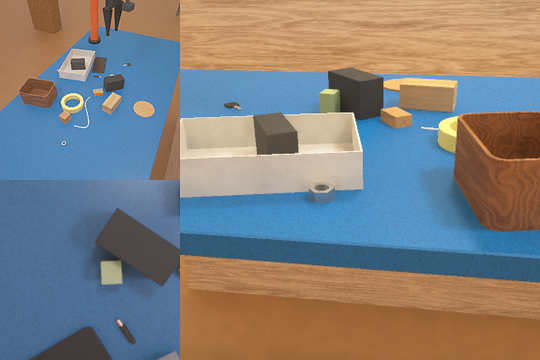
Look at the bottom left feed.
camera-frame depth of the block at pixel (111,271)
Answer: 0.350 m.
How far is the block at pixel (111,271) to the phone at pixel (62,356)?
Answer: 0.143 m.
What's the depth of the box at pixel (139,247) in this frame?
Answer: 0.319 m.
